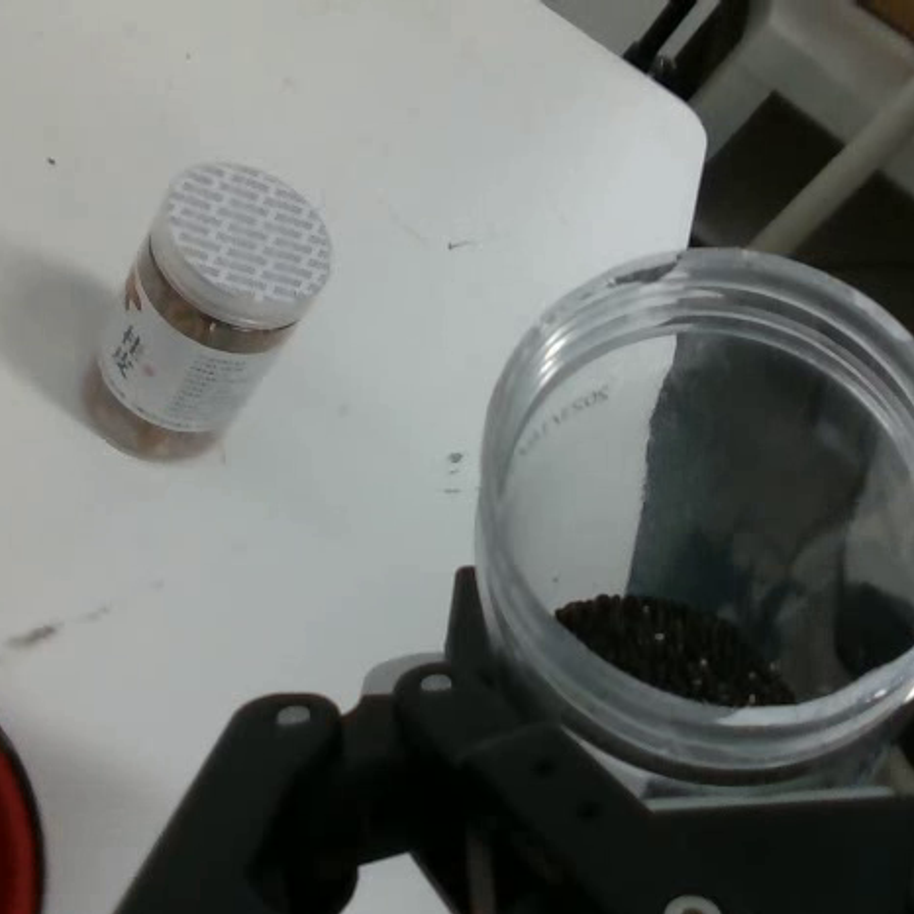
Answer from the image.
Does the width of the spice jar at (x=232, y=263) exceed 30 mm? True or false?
true
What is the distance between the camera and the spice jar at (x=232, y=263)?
approx. 418 mm
